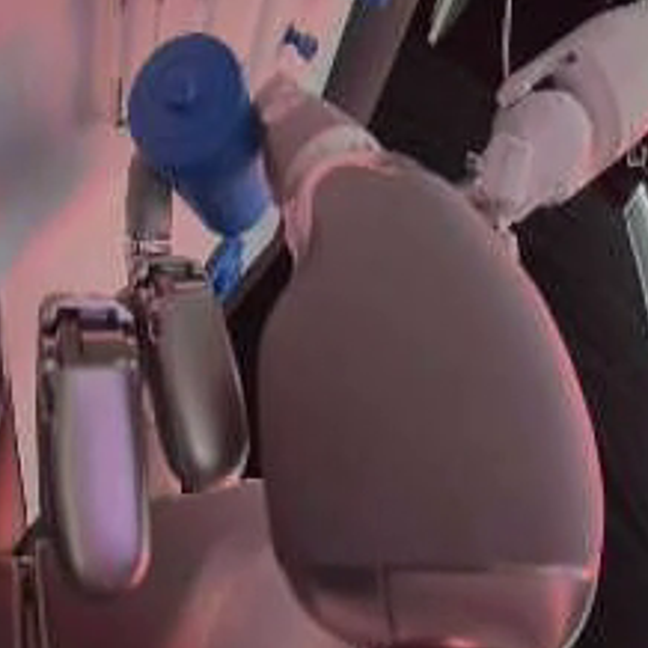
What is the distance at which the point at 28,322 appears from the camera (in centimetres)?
14.2

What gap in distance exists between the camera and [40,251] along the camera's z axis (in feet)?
0.425

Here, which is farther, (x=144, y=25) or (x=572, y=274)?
(x=572, y=274)

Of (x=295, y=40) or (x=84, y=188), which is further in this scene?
(x=295, y=40)

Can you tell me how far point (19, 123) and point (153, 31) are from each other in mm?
51

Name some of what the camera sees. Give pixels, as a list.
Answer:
- short blue peg (197, 114)

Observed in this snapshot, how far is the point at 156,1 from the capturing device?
103mm

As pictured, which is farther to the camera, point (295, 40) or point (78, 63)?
point (295, 40)

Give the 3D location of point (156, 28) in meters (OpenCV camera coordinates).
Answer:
(-0.054, -0.079, 0.110)

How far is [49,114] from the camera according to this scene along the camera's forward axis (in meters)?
0.101

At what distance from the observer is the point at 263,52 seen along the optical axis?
20.0 centimetres

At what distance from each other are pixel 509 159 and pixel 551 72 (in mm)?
98

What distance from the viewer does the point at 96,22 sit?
0.098 meters

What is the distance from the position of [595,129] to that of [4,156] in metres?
0.428

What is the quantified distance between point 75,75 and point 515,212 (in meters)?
0.346

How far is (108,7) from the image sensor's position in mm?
94

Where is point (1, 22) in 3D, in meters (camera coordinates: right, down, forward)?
(-0.082, -0.062, 0.068)

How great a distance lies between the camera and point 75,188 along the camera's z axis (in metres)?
0.132
